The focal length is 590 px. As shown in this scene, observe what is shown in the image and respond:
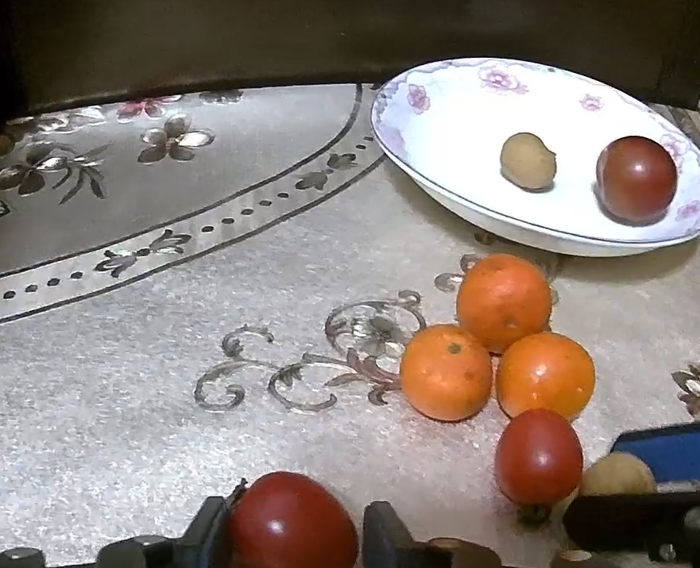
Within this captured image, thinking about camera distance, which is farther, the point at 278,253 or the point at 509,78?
the point at 509,78

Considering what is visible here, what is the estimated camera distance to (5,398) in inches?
7.10

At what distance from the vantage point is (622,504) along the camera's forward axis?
13.4 centimetres

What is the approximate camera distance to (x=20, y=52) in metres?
0.30

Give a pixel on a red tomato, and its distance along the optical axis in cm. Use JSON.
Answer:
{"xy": [292, 530], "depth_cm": 12.5}

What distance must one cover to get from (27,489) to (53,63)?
0.27 metres

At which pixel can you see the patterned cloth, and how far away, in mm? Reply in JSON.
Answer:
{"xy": [70, 382], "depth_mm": 189}

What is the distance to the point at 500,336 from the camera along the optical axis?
0.20 m

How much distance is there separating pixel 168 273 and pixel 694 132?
1.203 feet

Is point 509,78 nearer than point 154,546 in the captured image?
No

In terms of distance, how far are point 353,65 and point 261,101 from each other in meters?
0.06

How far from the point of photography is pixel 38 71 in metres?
0.31

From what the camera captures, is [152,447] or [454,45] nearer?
[152,447]

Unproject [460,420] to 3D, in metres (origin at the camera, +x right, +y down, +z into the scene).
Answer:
(0.037, 0.044, 0.188)

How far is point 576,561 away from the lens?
8.8 cm

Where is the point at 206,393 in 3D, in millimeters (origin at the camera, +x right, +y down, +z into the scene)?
(-48, 36, 190)

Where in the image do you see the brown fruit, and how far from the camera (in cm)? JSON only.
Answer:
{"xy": [612, 473], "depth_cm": 15.1}

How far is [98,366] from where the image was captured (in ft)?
0.64

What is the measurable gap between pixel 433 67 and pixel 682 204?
0.16m

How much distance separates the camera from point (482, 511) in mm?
164
